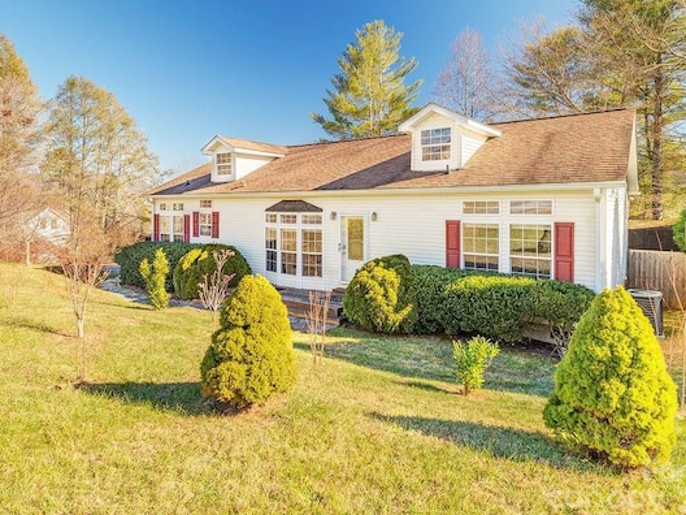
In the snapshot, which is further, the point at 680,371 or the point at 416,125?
the point at 416,125

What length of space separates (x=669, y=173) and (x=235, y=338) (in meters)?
24.2

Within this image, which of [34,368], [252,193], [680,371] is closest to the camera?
[34,368]

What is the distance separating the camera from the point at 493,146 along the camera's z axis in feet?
43.0

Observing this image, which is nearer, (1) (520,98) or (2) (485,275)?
(2) (485,275)

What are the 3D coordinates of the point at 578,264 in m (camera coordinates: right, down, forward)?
(5.10, 0.15, 9.95)

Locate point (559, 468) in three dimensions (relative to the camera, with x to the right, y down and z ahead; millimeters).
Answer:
(1817, 1770, 3869)

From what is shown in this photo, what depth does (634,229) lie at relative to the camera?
17.9 meters

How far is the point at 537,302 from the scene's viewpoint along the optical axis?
9.26 m

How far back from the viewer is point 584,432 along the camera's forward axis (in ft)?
13.0

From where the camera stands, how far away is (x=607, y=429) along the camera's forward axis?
3830mm

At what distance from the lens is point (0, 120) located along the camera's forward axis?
15.7 metres

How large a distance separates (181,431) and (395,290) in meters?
6.69

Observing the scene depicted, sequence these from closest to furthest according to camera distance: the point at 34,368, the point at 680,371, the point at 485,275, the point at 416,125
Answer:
1. the point at 34,368
2. the point at 680,371
3. the point at 485,275
4. the point at 416,125

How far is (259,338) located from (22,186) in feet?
71.8

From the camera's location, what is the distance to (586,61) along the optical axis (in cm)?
2072

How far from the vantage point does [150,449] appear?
403 centimetres

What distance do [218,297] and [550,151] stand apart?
8.76 metres

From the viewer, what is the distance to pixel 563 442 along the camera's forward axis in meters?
4.33

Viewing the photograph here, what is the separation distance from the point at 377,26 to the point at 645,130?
16690mm

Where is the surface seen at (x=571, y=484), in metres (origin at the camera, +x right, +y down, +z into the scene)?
(1.80, 1.78, 3.63)

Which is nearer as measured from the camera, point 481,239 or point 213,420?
point 213,420

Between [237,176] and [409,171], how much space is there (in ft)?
23.8
